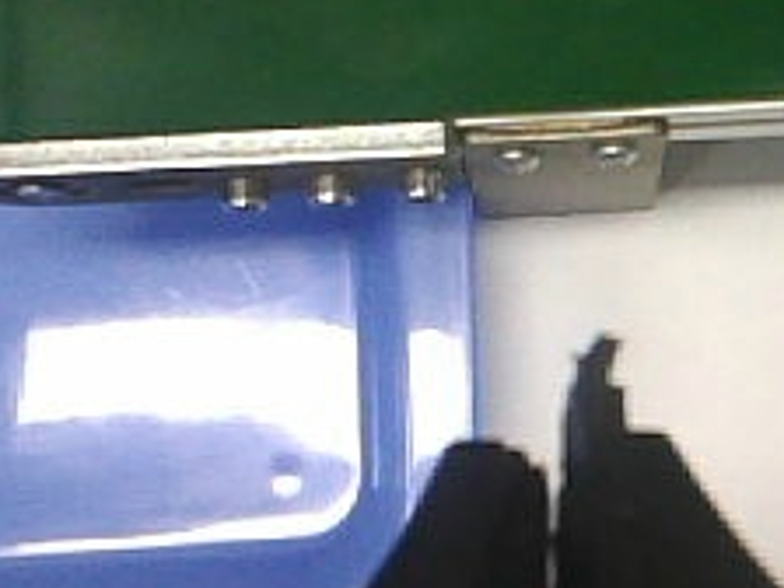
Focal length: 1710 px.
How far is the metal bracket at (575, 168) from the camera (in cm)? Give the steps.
True span ≈ 3.2 cm
Endpoints: (467, 168), (659, 168)
Span in pixels = 659 − 467 = 192 px
Depth = focal length × true span ÷ span in pixels = 1710 × 3.2 ÷ 192 = 28.5 cm
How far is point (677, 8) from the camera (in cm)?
27.2
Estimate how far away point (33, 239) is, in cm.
33.1
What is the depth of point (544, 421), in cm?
32.3
